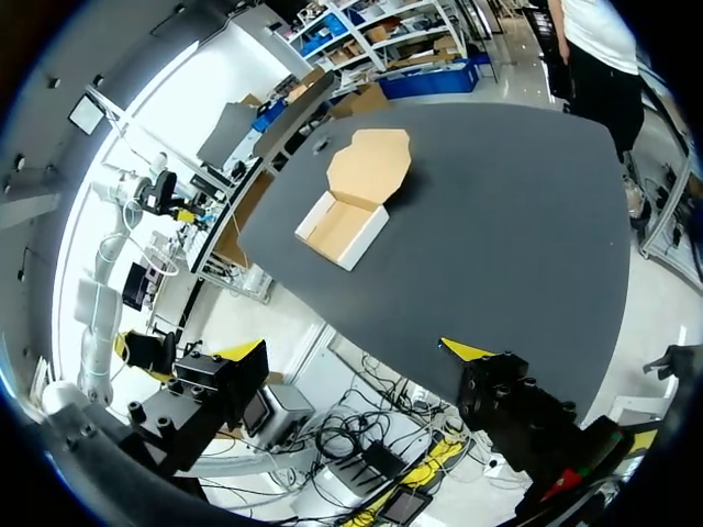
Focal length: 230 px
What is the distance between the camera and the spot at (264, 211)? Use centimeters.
85.9 centimeters
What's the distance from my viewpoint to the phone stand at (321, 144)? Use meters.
0.820 meters
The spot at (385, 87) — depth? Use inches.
86.0 inches
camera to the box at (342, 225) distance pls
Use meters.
0.546 meters
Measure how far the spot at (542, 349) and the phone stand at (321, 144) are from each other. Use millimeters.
923 millimeters
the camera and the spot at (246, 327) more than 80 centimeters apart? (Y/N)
Y
